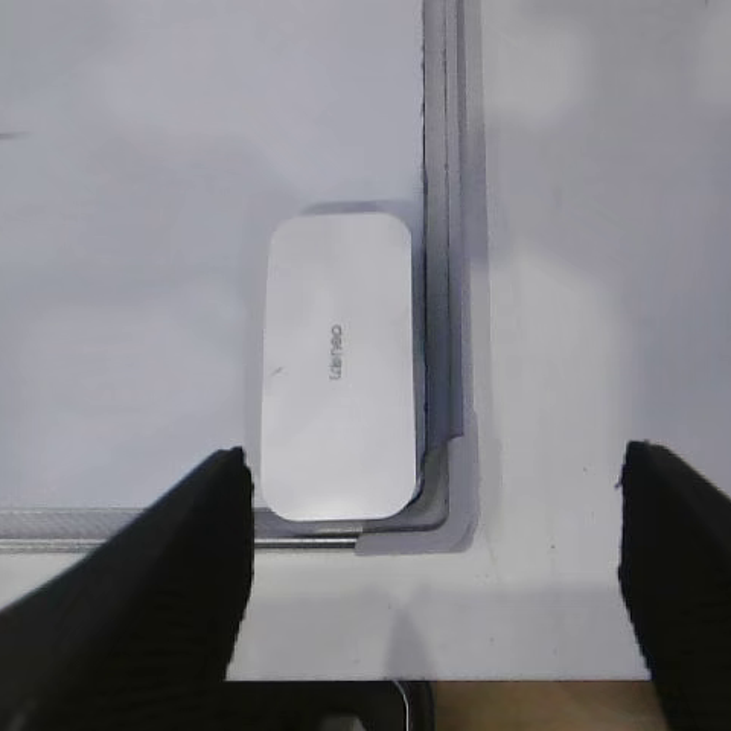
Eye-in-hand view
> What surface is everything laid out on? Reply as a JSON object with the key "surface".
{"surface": "white table"}
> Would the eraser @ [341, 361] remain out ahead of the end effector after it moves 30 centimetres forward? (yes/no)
No.
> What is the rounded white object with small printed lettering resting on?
The corner of a whiteboard
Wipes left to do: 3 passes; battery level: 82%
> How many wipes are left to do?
3 passes
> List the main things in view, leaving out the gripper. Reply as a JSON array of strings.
["white eraser", "whiteboard", "white table"]
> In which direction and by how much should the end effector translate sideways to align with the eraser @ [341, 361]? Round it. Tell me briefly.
The side-to-side move that centers the gripper on the eraser @ [341, 361] is 3 centimetres left.
